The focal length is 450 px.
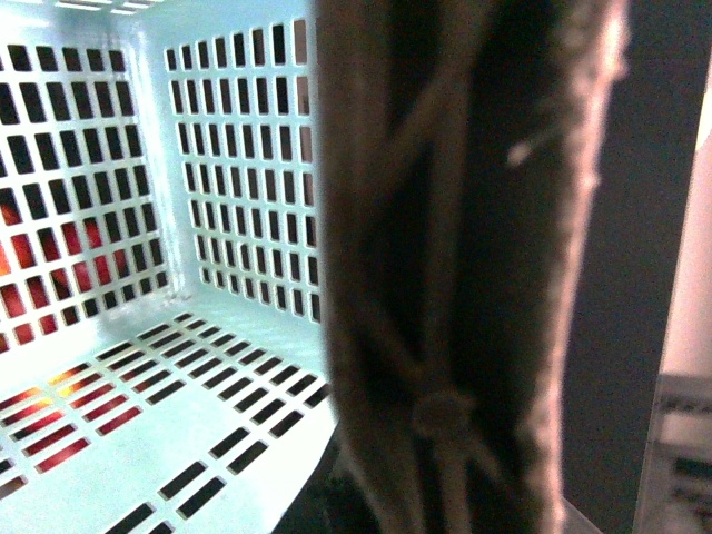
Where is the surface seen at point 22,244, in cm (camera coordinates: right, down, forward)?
(-19.0, -1.7, 25.1)

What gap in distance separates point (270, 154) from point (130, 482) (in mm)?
191

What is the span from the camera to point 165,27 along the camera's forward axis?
0.262 meters

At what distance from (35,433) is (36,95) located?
0.609 feet

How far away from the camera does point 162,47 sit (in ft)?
0.890

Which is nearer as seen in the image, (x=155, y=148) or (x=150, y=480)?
(x=150, y=480)

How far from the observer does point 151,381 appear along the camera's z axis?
0.899 ft

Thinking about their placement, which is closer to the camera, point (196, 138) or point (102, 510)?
point (102, 510)

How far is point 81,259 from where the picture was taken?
0.278 metres

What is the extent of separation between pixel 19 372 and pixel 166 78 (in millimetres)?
201

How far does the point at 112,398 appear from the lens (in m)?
0.261

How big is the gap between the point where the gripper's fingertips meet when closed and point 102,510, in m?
0.179

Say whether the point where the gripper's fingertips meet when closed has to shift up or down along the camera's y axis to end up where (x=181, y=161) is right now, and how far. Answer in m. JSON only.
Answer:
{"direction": "up", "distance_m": 0.098}

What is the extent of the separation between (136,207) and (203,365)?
117 mm

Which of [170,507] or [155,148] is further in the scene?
[155,148]

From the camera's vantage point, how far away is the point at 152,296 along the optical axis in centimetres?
32.3

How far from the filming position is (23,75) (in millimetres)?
237

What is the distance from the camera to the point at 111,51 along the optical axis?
0.883ft

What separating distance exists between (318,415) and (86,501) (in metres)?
0.116

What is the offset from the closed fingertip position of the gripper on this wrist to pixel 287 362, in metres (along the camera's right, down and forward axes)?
(-0.053, 0.037, 0.188)

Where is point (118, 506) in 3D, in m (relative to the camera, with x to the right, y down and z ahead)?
(-0.109, 0.107, 0.201)

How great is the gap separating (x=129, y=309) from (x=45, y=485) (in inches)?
4.95

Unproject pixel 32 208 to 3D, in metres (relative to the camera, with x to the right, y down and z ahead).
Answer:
(-0.184, -0.037, 0.251)

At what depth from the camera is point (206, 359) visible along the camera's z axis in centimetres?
29.3
